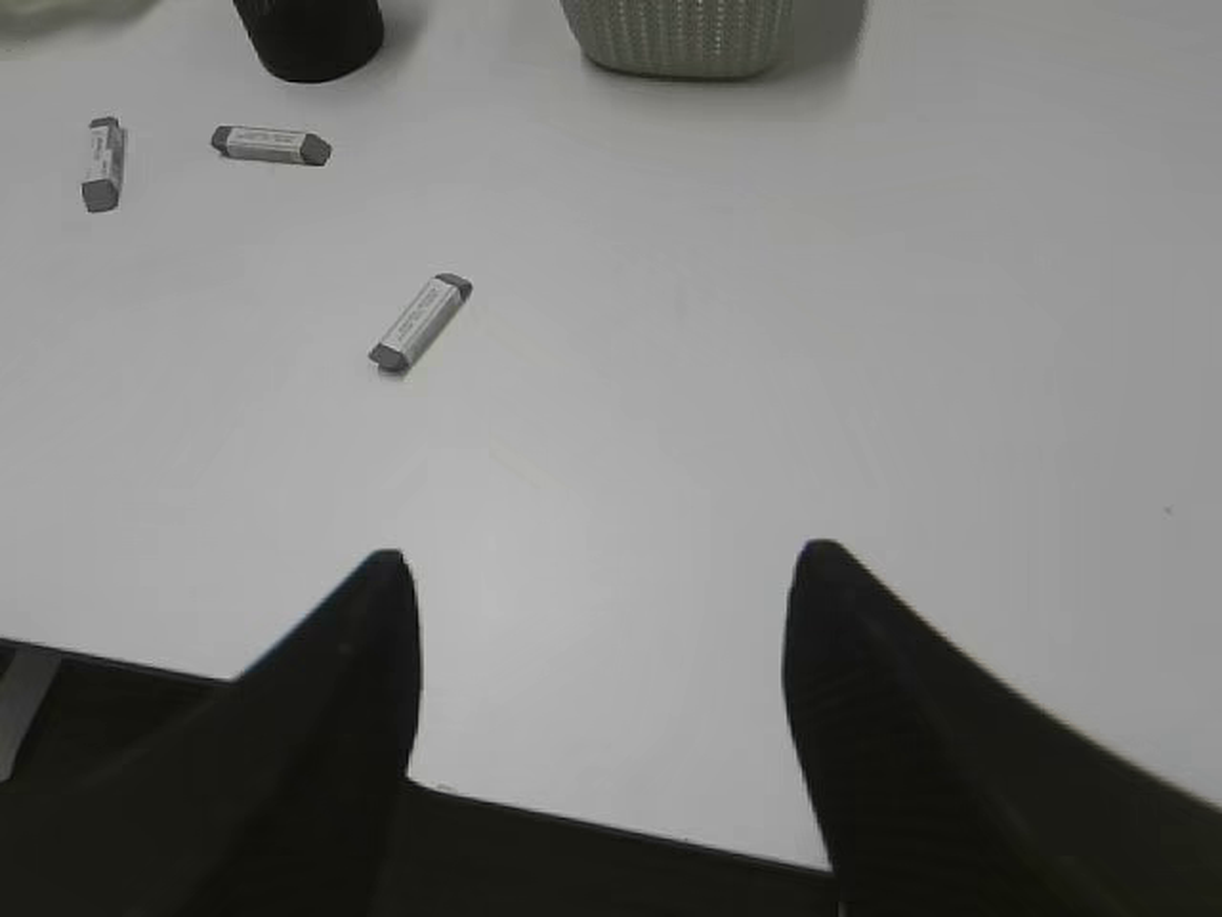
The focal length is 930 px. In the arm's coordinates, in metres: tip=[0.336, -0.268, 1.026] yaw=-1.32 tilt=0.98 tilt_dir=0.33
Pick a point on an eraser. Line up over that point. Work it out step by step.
Eraser: at (422, 319)
Where the gripper would land: (677, 859)
Offset right in the image: about -0.108 m
Offset up in the image: about 0.235 m
Image right, in the arm's axes = (cos(yaw), sin(yaw)) = (cos(-1.32), sin(-1.32)) = (0.248, -0.969)
Image up, in the arm's axes = (-sin(yaw), cos(yaw)) = (0.969, 0.248)
Move = offset right * image right + offset up * image up = -0.108 * (0.248, -0.969) + 0.235 * (0.969, 0.248) = (0.201, 0.163) m
Goal = tip + move = (0.336, -0.268) + (0.201, 0.163) = (0.537, -0.105) m
Distance to move = sqrt(0.201^2 + 0.163^2) = 0.259 m
Lined up before the move (within 0.02 m)? 0.259 >= 0.02, so no
